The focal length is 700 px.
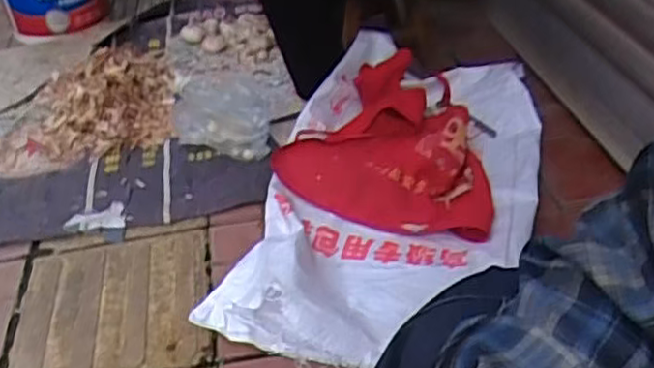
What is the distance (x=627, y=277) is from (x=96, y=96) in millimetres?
1397

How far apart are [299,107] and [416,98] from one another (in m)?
0.244

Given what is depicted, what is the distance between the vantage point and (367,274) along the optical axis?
1.098 m

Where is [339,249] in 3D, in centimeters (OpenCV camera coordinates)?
(2.0, 10.9, 115.6)

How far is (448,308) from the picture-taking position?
0.408 m

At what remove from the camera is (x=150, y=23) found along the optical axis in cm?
202.5

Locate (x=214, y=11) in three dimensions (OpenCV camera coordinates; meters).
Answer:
(-0.337, -0.517, 2.080)

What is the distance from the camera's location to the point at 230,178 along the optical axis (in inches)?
52.13

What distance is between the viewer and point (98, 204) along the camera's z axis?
1308mm

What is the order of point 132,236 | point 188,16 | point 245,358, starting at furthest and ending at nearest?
point 188,16, point 132,236, point 245,358

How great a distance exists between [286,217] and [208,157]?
1.107ft

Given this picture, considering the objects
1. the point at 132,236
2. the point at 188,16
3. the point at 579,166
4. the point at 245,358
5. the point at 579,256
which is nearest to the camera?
the point at 579,256

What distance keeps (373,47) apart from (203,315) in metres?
0.761

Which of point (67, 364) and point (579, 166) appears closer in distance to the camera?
point (67, 364)

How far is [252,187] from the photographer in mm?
1295

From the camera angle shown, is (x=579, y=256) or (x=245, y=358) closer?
(x=579, y=256)

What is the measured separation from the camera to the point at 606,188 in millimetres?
1326

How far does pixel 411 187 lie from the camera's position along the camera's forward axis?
4.114 feet

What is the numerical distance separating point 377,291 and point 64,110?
2.921ft

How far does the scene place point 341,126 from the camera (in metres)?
1.420

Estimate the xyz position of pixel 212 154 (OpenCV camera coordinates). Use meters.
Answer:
(-0.234, -0.060, 1.421)

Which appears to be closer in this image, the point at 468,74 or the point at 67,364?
the point at 67,364

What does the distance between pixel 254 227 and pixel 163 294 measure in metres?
0.211
